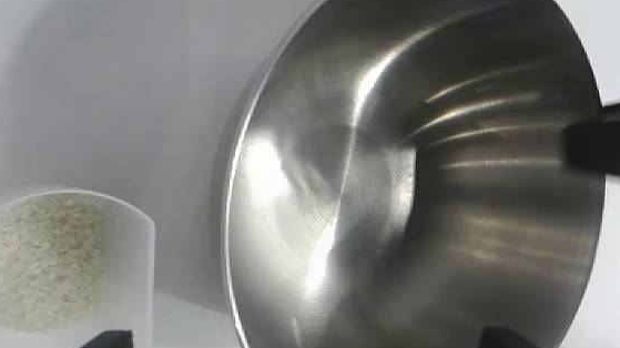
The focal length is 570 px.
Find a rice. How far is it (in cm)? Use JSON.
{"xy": [28, 265], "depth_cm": 25.3}
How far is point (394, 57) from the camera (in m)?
0.286
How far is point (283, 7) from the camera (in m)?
0.304
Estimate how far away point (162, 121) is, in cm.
27.9
